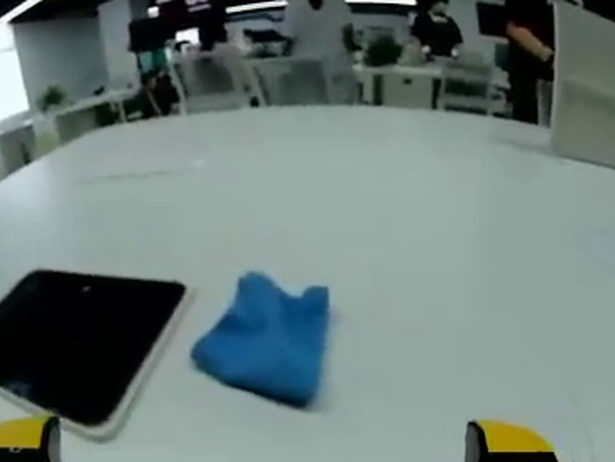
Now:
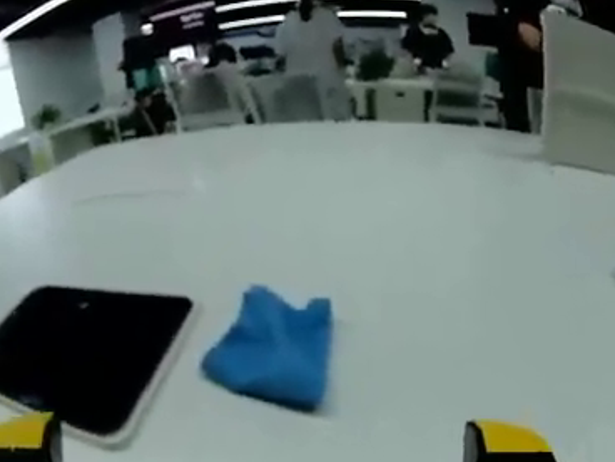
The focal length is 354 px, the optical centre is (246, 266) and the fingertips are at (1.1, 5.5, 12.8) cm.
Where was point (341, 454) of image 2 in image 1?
[334, 451]
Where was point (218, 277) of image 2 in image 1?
[214, 259]
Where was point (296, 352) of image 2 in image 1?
[290, 342]
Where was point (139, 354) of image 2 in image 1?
[130, 341]
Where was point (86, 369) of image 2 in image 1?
[76, 356]
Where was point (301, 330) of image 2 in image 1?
[297, 320]
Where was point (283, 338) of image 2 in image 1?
[278, 328]
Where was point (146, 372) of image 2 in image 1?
[136, 360]
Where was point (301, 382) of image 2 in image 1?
[295, 374]
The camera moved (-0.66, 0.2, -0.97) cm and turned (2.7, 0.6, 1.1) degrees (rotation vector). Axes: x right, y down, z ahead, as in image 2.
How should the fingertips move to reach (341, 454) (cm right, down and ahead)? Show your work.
Same point in image 1: (334, 451)
Lens distortion: too large to triangulate
Depth by eye ≈ 18.4 cm
Right of the camera ≈ 5.6 cm
Down from the camera ≈ 11.2 cm
Offset = (right, down, depth) - fingertips = (5.6, 11.2, 18.4) - (1.1, 5.5, 12.8) = (4.5, 5.7, 5.6) cm
Between the fingers? no
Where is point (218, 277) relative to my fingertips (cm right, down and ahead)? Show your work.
Same point in image 1: (214, 259)
Lens distortion: small
Corrected for the turn = (214, 259) rotated by (-2.7, -0.6, -1.1) degrees = (210, 276)
Parallax in x = 210 - 218 = -8 px, too small to triangulate
Depth by eye ≈ 36.5 cm
Right of the camera = (x - centre x) · depth / focal length = (218 - 246) · 36.5 / 354 = -2.9 cm
Down from the camera = (y - centre y) · depth / focal length = (277 - 266) · 36.5 / 354 = 1.1 cm
Offset = (right, down, depth) - fingertips = (-2.9, 1.1, 36.5) - (1.1, 5.5, 12.8) = (-4.0, -4.4, 23.7) cm
Between the fingers? no
